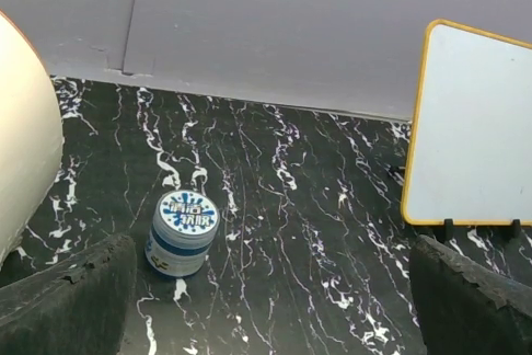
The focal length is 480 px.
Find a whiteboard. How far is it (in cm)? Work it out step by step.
Location: (497, 96)
Edges: (478, 224), (506, 38)
Size in pixels = √((506 - 478)² + (224 - 38)²) = 188 px
Physical size ≈ 27.3 cm
Depth = focal length × physical size / size in pixels = 480 × 27.3 / 188 = 69.7 cm
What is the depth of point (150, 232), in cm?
47.6
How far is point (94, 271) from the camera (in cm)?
11.5
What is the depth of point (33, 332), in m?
0.086
